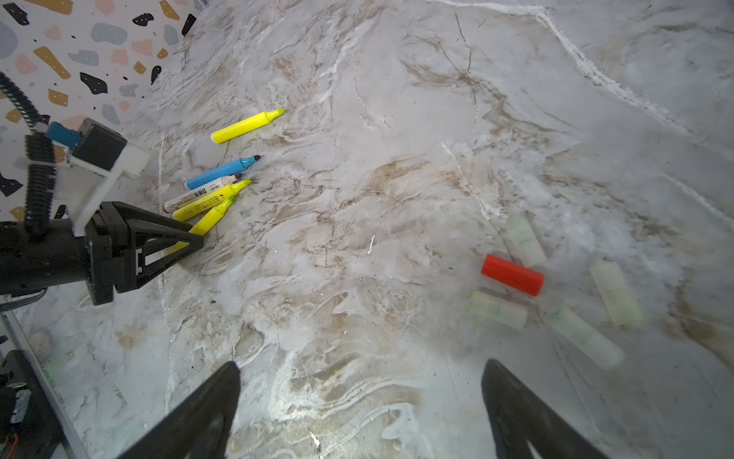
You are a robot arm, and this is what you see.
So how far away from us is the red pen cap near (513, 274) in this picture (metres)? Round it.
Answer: Close to 0.18 metres.
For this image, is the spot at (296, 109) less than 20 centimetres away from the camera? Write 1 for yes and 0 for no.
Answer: 0
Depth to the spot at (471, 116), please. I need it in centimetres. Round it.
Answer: The depth is 25 centimetres.
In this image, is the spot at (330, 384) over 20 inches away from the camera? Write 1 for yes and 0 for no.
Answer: 0
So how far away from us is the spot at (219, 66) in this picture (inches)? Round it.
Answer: Somewhere near 19 inches.
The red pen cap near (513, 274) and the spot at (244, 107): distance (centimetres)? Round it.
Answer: Estimated: 41 centimetres.
